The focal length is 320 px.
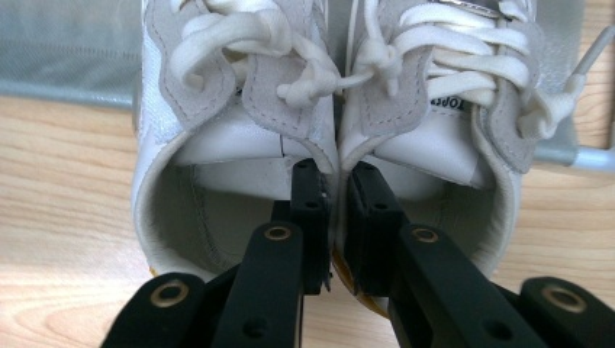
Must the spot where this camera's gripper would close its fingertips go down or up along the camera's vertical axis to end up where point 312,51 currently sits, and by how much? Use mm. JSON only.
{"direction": "up", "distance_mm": 42}

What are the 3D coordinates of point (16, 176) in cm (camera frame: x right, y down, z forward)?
(-15.0, 0.1, 16.2)

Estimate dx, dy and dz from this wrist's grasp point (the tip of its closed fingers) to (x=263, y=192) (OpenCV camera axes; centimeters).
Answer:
(-3.1, 0.3, 5.0)

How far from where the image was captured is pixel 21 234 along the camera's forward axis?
0.162 m

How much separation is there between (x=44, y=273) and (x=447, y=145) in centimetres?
20.0

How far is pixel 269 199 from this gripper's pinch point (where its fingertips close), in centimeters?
5.8

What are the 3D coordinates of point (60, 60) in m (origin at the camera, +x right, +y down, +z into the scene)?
(-0.127, -0.058, 0.160)

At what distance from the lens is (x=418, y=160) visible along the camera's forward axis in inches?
3.84

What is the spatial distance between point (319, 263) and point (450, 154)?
0.052 m

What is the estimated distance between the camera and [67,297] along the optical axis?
0.531 feet

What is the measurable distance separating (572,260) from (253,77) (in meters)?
0.190

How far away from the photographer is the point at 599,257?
0.167 meters

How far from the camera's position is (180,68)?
81 millimetres

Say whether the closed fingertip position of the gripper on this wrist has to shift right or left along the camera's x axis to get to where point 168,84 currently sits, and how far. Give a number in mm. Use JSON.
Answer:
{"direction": "left", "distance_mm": 46}

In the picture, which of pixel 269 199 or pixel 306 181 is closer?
pixel 306 181

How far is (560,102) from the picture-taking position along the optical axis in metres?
0.084

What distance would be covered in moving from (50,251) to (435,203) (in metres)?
0.200

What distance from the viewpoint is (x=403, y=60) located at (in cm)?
9.1

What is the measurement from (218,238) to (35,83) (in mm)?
120

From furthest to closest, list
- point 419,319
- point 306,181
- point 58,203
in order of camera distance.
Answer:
1. point 58,203
2. point 306,181
3. point 419,319

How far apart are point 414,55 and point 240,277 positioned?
0.076 m

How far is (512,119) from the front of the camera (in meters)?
0.088

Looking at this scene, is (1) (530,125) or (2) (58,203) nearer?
(1) (530,125)

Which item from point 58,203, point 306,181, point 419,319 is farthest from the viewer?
point 58,203

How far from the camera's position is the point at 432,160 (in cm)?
9.7

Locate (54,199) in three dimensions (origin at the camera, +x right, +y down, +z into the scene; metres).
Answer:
(-0.131, 0.013, 0.162)

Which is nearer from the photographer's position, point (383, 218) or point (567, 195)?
point (383, 218)
